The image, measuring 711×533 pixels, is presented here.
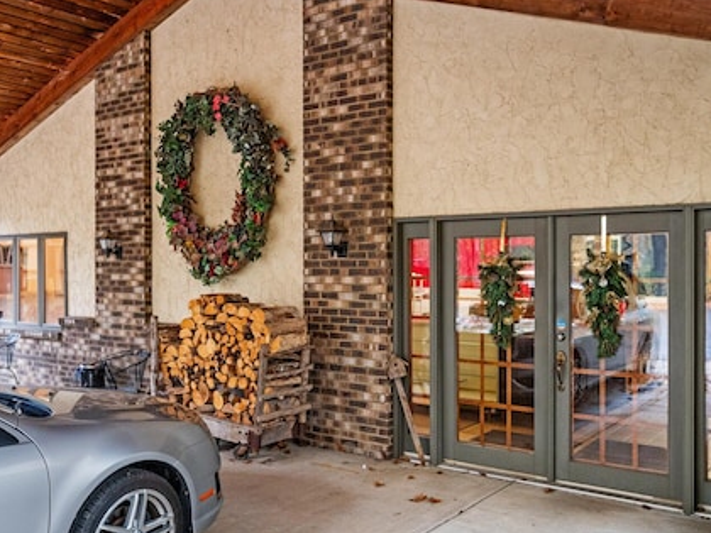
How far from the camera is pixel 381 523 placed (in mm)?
5127

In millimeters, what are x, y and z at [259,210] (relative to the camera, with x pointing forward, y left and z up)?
(7604, 973, 568)

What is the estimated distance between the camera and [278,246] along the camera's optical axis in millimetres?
7677

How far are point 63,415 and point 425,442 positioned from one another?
12.1 ft

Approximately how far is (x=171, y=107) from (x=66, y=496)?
6.08 meters

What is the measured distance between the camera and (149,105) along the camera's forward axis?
9.03m

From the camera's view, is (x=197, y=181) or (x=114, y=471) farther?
(x=197, y=181)

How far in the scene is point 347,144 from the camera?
706cm

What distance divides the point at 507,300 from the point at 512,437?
3.84ft

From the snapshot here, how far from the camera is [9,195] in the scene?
10798 mm

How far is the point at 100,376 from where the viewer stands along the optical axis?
351 inches

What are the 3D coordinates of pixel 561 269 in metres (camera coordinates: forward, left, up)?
(5.92, -1.65, -0.03)

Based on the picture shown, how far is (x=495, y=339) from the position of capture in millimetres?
6224

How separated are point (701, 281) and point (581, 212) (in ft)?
3.34

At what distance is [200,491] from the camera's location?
4.22 meters

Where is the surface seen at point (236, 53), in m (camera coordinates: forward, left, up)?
(8.08, 1.29, 2.30)

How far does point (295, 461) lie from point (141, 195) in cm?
401

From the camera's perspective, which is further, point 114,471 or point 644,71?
point 644,71

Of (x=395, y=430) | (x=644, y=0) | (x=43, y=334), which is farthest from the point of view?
(x=43, y=334)

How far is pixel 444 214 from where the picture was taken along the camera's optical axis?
6.51 metres

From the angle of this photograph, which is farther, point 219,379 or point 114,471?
point 219,379

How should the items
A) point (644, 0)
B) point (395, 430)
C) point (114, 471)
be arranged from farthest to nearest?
point (395, 430) → point (644, 0) → point (114, 471)

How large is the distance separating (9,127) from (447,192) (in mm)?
7083
